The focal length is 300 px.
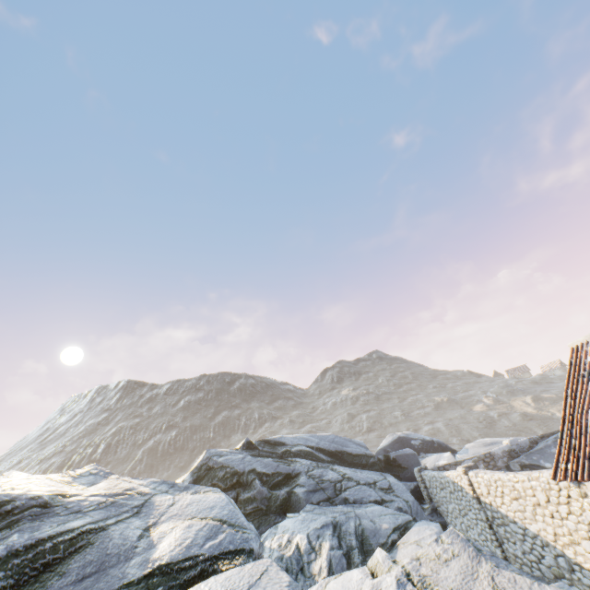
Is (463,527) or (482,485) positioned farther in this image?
(463,527)

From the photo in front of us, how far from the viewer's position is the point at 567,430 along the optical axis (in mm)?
8000

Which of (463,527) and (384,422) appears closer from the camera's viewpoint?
(463,527)

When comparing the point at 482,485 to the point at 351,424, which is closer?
the point at 482,485

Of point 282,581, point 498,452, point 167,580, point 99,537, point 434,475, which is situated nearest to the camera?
point 282,581

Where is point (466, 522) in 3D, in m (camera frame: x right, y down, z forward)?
(7.91, 10.51, 13.65)

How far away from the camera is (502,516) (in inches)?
423

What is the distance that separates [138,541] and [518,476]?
11435mm

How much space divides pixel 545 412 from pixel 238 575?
69730mm

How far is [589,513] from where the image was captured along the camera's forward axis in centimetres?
709

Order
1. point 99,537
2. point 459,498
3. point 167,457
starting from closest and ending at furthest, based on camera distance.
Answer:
point 99,537 < point 459,498 < point 167,457

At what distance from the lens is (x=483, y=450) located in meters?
23.1

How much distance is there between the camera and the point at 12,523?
287 inches

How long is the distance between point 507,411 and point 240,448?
60.3m

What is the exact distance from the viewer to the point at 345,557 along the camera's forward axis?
841 centimetres

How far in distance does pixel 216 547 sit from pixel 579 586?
394 inches

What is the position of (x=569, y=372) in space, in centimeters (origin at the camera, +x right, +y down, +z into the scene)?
(835, 237, 898)

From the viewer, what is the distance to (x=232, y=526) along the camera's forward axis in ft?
26.9

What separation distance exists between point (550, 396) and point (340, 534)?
73422 millimetres

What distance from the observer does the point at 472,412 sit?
6141 cm

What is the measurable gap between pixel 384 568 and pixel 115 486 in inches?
439

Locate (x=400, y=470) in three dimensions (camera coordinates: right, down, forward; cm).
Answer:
(702, 1167, 1961)

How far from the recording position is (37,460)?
7631 centimetres
